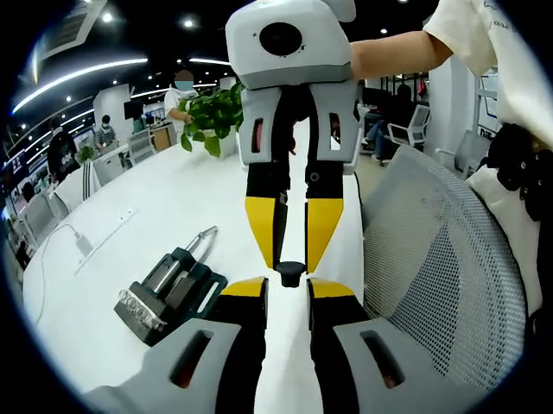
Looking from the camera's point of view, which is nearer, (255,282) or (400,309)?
(255,282)

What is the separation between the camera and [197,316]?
0.577ft

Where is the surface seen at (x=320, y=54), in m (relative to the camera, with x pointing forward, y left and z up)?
(0.077, -0.021, 0.082)

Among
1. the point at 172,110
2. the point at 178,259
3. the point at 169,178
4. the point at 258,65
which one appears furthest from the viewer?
the point at 172,110

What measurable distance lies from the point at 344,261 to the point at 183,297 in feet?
0.741

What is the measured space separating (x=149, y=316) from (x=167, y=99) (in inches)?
68.86

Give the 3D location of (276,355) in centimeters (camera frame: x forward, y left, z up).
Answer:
(14.1, 0.7, -16.3)

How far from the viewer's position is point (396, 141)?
1.888 meters

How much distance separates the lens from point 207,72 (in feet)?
13.832

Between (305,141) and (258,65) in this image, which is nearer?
(258,65)

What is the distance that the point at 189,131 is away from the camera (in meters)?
0.606

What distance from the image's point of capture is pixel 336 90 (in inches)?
3.98

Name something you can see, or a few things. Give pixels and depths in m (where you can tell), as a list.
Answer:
- grey mesh chair (440, 258)
- small dark rubber stopper (290, 274): 0.100 m

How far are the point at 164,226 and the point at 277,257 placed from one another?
349 mm

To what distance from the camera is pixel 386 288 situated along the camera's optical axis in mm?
196

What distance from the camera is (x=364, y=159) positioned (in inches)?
100.30

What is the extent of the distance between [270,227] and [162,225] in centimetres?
35.6

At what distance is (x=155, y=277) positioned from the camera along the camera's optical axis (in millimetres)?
201
